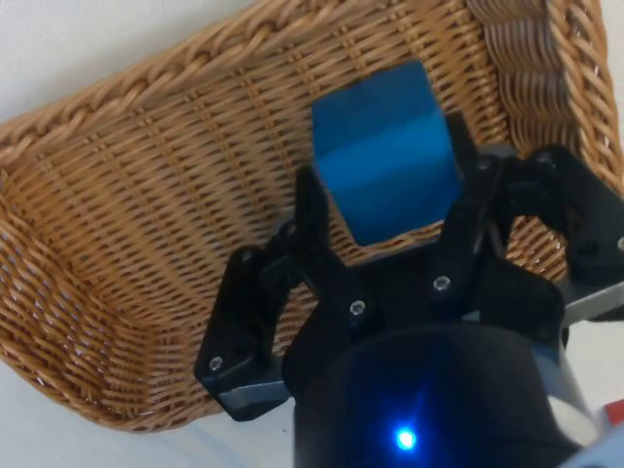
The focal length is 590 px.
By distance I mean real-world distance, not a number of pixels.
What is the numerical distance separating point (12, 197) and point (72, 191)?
0.030 meters

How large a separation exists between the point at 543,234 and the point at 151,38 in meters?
0.207

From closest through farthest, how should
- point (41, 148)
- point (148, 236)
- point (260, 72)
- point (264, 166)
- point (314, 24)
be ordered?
point (314, 24) → point (41, 148) → point (260, 72) → point (264, 166) → point (148, 236)

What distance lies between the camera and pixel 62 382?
31.3 cm

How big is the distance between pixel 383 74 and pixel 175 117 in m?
0.096

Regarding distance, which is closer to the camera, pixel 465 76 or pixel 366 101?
pixel 366 101

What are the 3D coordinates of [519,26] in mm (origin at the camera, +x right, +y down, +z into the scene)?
(78, -83, 227)

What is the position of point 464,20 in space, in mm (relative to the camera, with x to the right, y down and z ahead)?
(63, -94, 250)

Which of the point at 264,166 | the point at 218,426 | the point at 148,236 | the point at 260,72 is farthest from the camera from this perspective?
the point at 218,426

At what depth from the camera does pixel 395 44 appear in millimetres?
253

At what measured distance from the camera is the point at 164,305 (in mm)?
342

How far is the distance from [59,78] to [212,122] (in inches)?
2.76

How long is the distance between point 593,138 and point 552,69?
3.0 cm

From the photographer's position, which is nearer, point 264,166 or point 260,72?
point 260,72

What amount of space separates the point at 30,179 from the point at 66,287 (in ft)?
0.205

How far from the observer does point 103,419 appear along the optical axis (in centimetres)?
33.1

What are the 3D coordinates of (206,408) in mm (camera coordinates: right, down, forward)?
(-60, 90, 330)

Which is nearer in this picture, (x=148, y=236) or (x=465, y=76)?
(x=465, y=76)

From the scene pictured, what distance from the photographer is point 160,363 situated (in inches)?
13.80

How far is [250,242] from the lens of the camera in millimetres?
314

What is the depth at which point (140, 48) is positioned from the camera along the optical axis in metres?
0.260

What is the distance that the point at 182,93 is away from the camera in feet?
0.863

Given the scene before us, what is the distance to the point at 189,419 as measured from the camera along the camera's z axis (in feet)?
1.099
